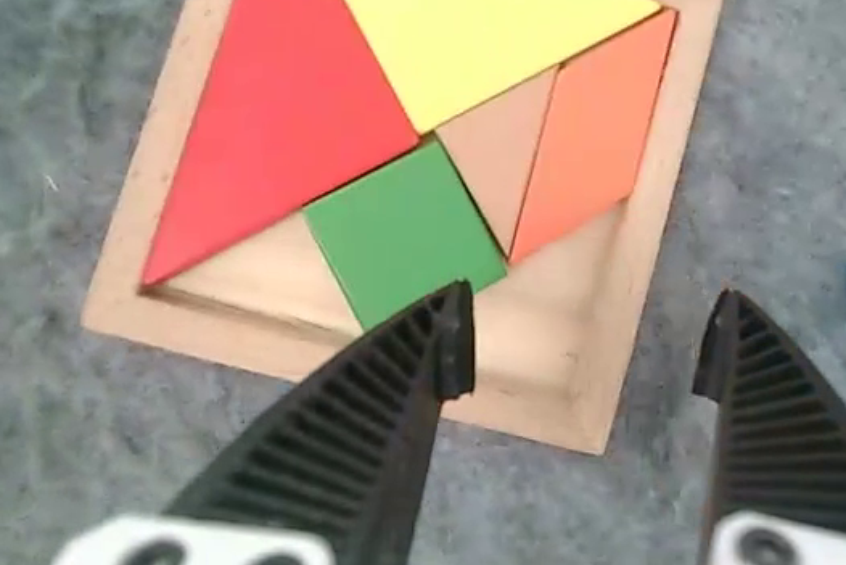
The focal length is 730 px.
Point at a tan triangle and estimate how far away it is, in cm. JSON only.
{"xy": [501, 152], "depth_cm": 17.8}
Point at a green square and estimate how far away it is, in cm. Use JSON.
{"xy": [398, 227], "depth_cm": 17.3}
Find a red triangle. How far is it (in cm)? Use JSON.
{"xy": [275, 110], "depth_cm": 17.6}
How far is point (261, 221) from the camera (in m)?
0.172
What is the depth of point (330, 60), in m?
0.178
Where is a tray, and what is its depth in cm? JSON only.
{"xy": [682, 121], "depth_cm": 18.7}
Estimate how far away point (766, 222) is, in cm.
19.5
